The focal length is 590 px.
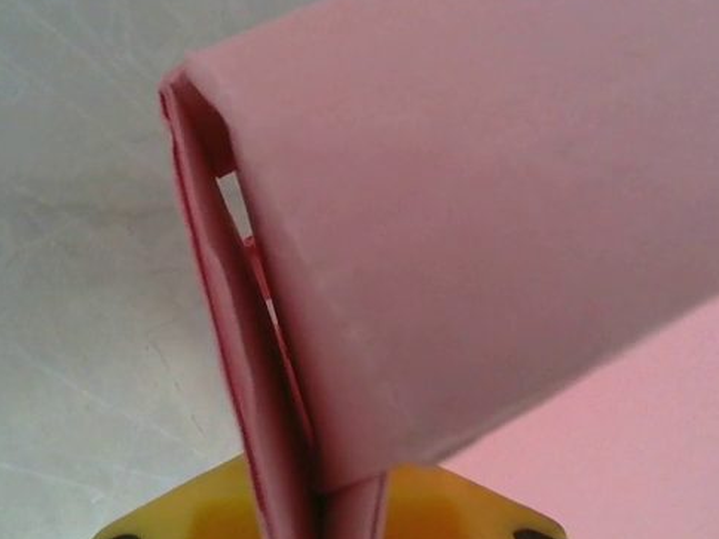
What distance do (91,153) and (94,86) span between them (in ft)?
0.047

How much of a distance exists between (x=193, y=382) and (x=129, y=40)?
7.8cm

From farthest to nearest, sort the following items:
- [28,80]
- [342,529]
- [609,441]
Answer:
[609,441] → [28,80] → [342,529]

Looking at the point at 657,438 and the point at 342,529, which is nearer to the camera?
the point at 342,529

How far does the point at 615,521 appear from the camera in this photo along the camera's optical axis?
0.171 meters

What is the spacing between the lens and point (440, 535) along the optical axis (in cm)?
7.1

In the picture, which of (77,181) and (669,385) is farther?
(669,385)

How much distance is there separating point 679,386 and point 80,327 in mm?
158

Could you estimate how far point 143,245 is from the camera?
127 millimetres

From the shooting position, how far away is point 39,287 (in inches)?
4.67

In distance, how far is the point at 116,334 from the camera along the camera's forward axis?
12.6 cm

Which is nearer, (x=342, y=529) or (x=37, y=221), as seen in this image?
(x=342, y=529)

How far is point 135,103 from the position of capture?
0.408 ft

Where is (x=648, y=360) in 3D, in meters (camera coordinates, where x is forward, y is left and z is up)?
(0.166, -0.079, -0.025)

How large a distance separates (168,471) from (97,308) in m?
0.042

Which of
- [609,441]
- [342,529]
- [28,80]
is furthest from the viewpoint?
[609,441]

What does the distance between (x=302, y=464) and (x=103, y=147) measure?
0.083 m

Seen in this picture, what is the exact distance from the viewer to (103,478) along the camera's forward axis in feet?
0.417

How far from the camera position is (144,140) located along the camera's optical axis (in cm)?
12.6

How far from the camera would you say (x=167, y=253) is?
130mm

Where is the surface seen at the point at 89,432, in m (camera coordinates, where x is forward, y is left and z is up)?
(0.125, 0.059, -0.036)

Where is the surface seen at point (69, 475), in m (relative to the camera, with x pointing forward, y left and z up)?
(0.124, 0.064, -0.045)

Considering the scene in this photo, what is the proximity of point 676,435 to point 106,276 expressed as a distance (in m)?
0.159
